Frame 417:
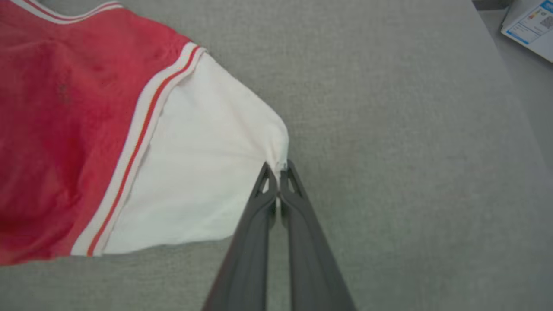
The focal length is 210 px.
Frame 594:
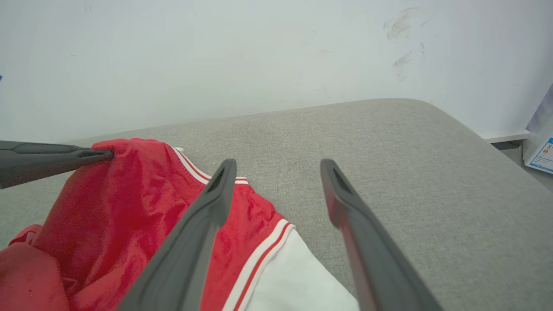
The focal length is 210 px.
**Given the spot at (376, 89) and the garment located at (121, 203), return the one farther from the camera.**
spot at (376, 89)

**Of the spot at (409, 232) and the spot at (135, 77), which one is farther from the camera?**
spot at (135, 77)

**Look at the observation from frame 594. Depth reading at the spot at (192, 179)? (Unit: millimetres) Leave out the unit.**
275

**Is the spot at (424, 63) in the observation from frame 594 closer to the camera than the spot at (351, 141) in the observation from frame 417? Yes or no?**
no

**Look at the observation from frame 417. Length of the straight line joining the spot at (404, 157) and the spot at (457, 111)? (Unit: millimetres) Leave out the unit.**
57

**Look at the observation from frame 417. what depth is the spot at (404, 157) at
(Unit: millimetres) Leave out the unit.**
145

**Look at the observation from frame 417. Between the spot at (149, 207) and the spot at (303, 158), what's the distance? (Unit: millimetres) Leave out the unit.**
111

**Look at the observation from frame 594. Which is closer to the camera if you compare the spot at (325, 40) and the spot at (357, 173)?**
spot at (357, 173)

